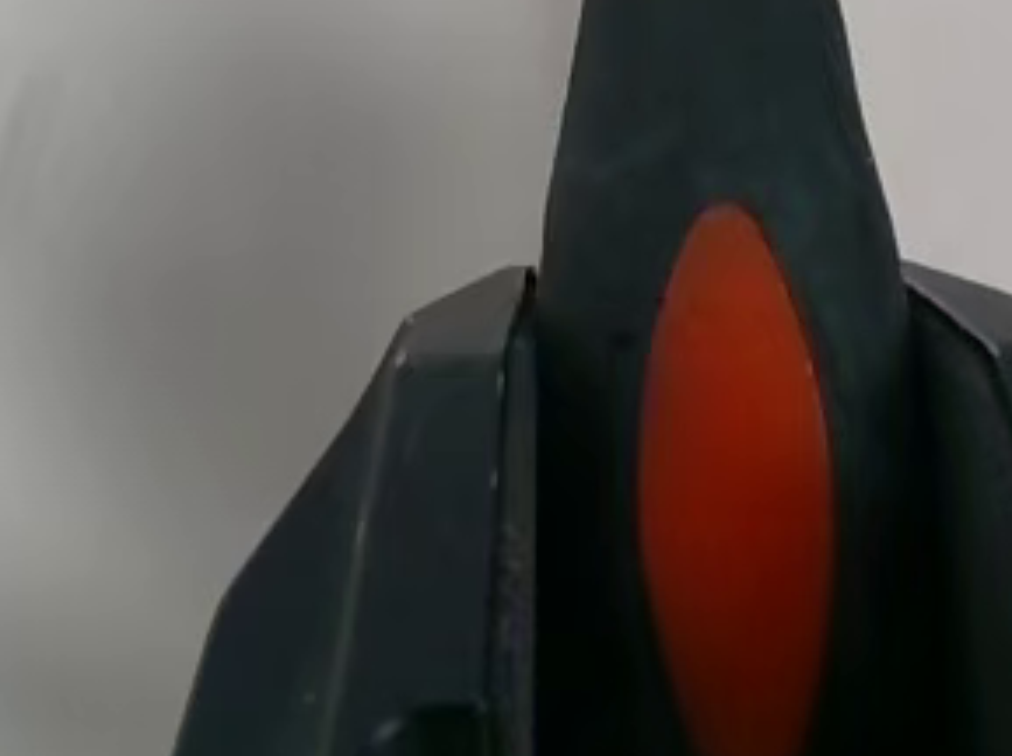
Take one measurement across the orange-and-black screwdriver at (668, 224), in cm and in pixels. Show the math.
Actual size ≈ 2.1 cm
Edge pixels: (548, 224), (887, 224)
Size in the image = 887 - 548 = 339 px
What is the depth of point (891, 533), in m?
0.076
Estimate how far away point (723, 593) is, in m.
0.074
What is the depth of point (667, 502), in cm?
7.6
